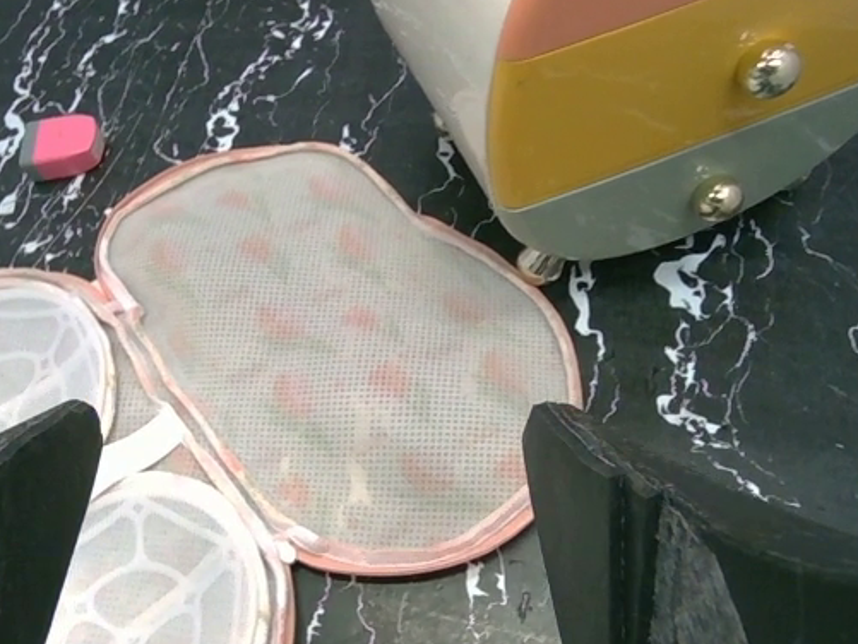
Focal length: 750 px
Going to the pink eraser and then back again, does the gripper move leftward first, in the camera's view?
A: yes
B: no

A: yes

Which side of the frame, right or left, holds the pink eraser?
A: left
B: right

A: left

